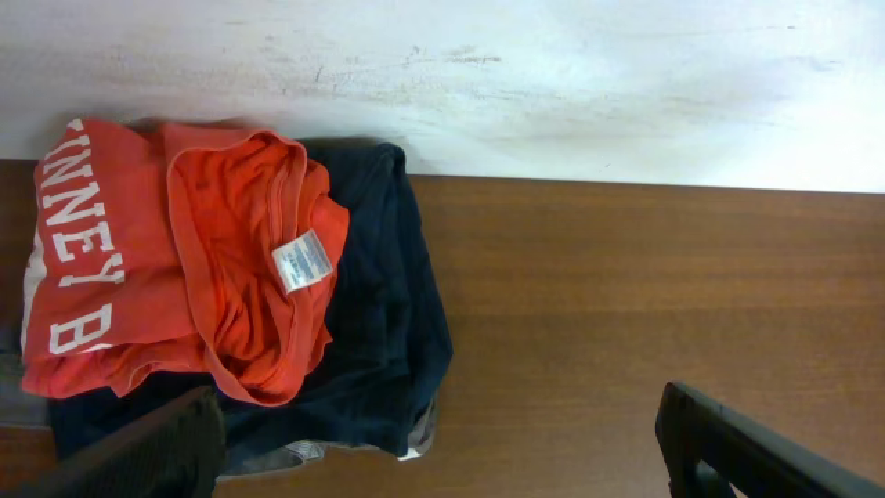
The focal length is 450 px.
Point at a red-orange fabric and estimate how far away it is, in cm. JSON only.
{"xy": [210, 194], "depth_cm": 31.8}
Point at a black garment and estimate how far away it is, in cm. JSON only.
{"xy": [357, 406], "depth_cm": 31.8}
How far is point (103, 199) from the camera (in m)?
0.30
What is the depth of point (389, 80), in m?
0.33
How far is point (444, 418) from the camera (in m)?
0.40
